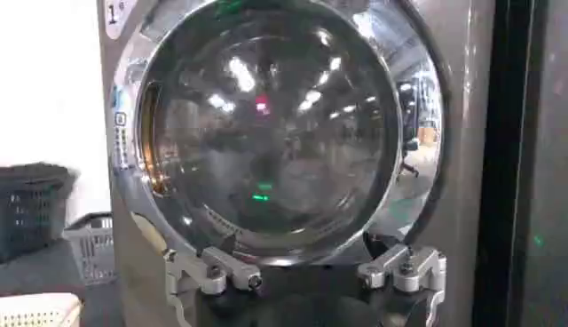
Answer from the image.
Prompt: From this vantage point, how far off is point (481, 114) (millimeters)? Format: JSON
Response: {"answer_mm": 432}

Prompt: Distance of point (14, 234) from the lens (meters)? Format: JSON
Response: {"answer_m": 1.285}

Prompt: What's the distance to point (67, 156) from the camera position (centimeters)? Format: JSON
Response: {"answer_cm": 150.8}

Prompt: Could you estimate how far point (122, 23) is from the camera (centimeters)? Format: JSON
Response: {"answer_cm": 52.9}

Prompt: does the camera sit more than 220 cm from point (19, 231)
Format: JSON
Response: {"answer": false}

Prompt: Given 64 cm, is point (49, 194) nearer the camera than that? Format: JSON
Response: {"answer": false}

